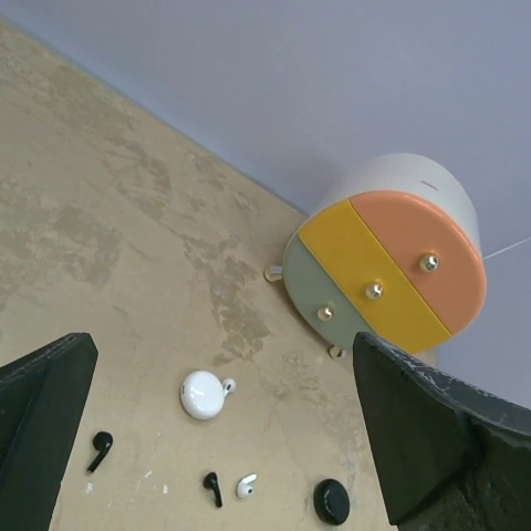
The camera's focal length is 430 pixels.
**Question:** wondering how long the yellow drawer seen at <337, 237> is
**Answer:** The estimated length of the yellow drawer seen at <337, 237> is 8.8 inches.

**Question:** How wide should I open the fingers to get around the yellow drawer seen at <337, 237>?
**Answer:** To grasp the yellow drawer seen at <337, 237>, the gripper must open about 3.0 inches.

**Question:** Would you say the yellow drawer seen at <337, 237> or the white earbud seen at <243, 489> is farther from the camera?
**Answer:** Of the yellow drawer seen at <337, 237> and the white earbud seen at <243, 489>, the one sitting further away is the yellow drawer.

